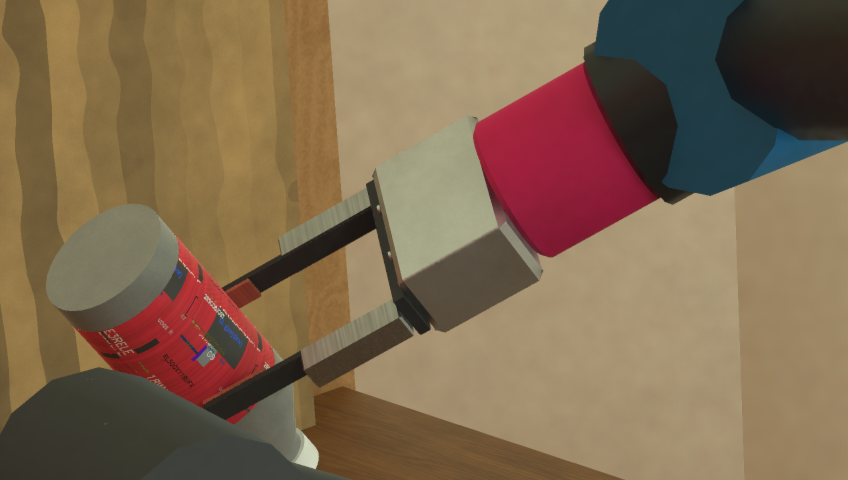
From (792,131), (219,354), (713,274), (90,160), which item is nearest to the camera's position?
(792,131)

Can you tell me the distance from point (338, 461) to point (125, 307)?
762mm

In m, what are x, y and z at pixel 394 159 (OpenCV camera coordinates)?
(-0.014, -0.037, 1.492)

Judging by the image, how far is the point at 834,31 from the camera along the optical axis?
1.26 m

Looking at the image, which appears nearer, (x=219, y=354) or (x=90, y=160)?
(x=219, y=354)

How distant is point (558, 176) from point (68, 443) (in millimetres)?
625

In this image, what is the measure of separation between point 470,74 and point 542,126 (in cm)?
246.5

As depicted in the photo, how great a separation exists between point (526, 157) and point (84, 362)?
73.6cm

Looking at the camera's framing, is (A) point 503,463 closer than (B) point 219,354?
No

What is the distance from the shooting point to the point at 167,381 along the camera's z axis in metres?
1.46

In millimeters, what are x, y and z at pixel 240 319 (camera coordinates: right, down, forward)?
(-84, 36, 1482)

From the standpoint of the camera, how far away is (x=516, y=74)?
3875 millimetres

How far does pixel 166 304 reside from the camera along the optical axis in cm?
144.0

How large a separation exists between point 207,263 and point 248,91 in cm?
11.7

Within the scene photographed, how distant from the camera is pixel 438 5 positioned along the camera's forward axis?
12.703ft

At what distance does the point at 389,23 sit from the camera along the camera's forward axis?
3893 mm

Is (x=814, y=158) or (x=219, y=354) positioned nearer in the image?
(x=219, y=354)

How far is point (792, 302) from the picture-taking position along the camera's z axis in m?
2.25

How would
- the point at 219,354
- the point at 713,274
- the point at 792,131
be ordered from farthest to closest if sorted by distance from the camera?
the point at 713,274 → the point at 219,354 → the point at 792,131

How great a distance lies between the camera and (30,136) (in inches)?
80.40

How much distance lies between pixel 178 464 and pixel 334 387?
1519mm

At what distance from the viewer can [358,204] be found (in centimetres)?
150.5

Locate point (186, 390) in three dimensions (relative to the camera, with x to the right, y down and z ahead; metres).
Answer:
(-0.107, 0.068, 1.466)
